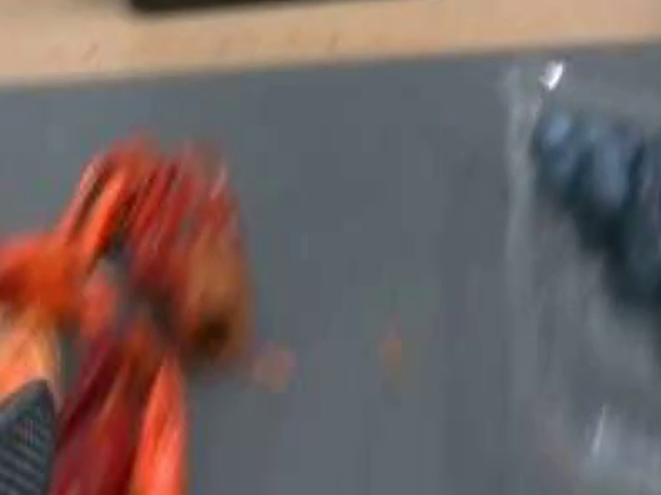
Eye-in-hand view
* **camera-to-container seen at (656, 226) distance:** 13 inches.
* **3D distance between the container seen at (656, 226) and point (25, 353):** 9 inches.
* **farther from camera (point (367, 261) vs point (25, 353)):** Point (367, 261).
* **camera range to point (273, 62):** 20 inches.
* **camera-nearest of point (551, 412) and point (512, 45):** Point (551, 412).
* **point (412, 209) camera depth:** 15 inches.
